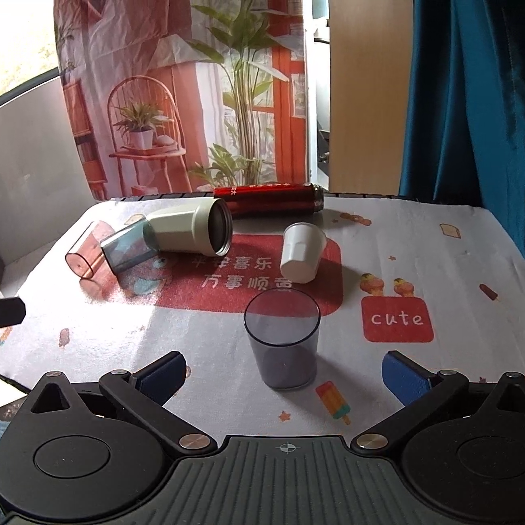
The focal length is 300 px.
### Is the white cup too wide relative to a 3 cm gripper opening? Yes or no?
Yes.

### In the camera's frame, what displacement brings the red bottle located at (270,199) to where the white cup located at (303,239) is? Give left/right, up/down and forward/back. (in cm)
5.2 right, 8.8 down, 11.4 back

